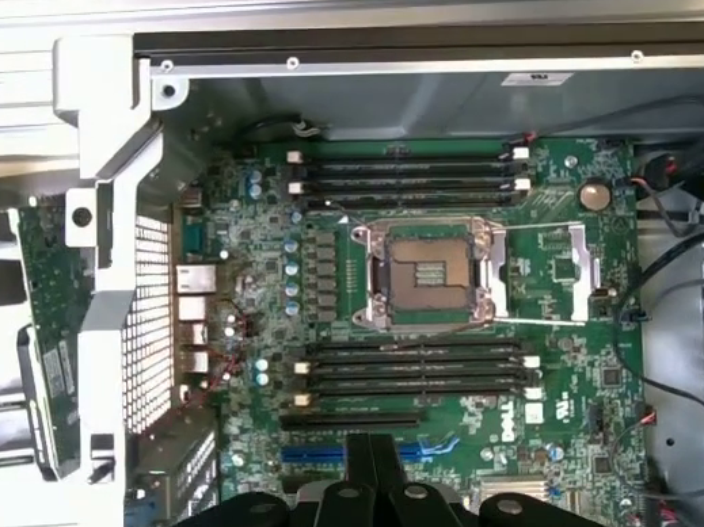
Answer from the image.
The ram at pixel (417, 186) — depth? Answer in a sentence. The depth is 36.1 cm.
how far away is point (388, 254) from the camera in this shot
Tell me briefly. Looks like 35.9 cm.
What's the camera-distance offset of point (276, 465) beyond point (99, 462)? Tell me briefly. 15.2 cm.
